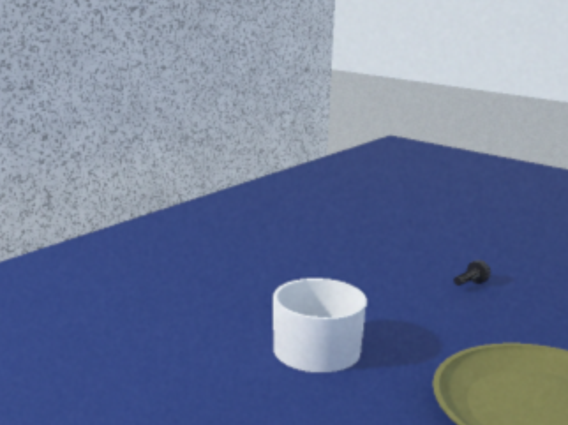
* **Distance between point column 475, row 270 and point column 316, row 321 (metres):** 0.249 m
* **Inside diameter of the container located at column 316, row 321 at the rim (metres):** 0.071 m
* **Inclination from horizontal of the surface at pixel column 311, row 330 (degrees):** 88 deg
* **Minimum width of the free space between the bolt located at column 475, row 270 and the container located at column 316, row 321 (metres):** 0.153 m
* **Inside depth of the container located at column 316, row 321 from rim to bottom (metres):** 0.043 m
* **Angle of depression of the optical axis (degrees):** 19 deg
